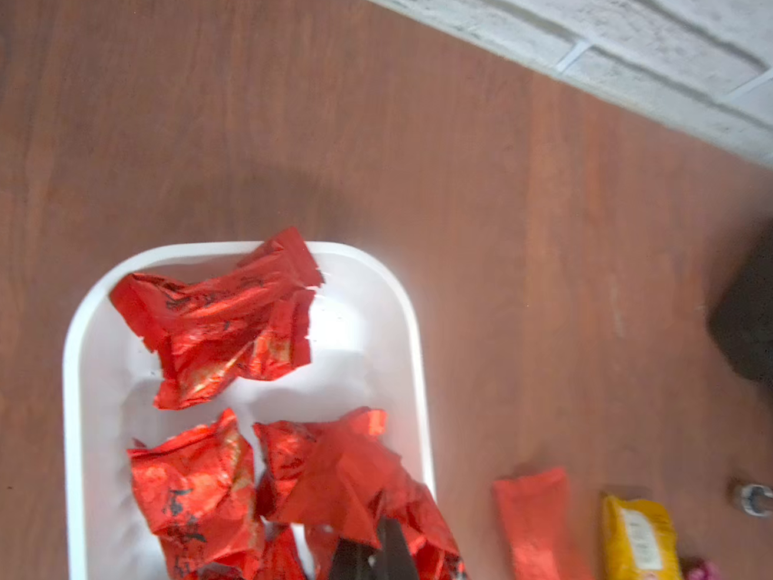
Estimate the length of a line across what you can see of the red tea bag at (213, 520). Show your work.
True size: about 7.0 cm
Endpoints: (178, 435), (232, 567)
Size in the image = sqrt((232 - 178)^2 + (567 - 435)^2) = 143 px
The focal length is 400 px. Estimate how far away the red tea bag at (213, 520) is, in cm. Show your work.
Depth = focal length * true size / size in the image = 400 * 7.0 / 143 = 19.6 cm
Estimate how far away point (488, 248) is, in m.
0.319
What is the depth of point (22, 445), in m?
0.214
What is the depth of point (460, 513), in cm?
28.7
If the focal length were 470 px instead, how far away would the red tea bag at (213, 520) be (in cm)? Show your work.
Depth = focal length * true size / size in the image = 470 * 7.0 / 143 = 23.0 cm
